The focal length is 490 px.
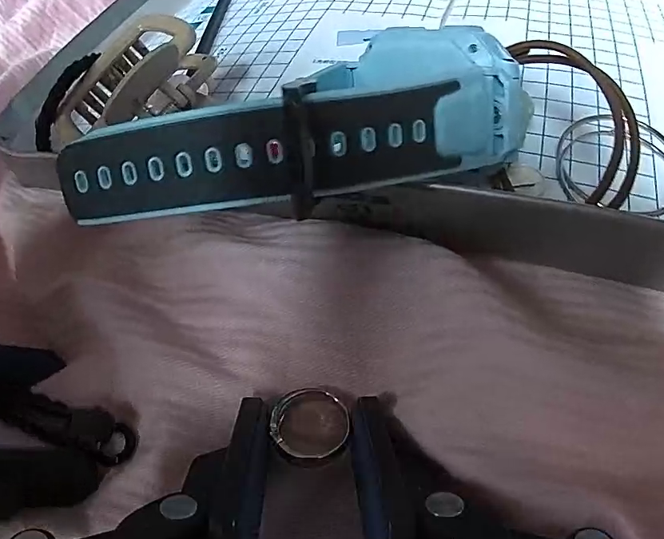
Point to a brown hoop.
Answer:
[613,93]

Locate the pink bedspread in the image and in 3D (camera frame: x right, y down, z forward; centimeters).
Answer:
(597, 372), at (5.7, 2.1, 9.3)

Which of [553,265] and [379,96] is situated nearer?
[379,96]

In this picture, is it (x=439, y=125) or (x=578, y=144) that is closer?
(x=439, y=125)

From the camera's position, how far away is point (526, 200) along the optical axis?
0.101 meters

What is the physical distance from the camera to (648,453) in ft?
0.262

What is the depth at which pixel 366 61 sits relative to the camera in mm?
131

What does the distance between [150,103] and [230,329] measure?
8.7 cm

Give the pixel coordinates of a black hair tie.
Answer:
(53,108)

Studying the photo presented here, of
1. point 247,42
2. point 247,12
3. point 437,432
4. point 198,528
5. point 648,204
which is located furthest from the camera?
point 247,12

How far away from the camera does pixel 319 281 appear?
12.1cm

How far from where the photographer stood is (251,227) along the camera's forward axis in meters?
0.136

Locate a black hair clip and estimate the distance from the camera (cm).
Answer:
(61,420), 11.3 cm

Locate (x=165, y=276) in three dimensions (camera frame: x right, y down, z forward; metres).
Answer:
(-0.047, 0.002, 0.135)

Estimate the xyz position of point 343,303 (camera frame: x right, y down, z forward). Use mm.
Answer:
(3, 8, 116)

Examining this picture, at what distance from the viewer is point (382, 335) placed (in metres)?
0.108

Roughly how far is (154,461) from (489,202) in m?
0.098

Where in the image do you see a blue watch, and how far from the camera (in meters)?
(445, 101), 0.096 meters

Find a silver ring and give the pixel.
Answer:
[313, 426]

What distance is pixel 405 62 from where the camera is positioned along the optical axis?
0.119 metres

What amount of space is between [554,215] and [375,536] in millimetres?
75

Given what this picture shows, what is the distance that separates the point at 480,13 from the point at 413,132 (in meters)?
0.148

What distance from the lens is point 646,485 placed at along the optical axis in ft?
0.249
